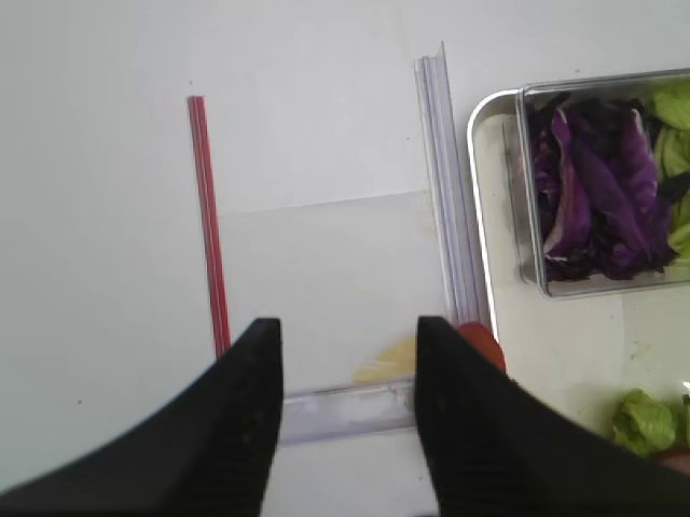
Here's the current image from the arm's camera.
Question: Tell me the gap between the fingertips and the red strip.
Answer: about 0.293 m

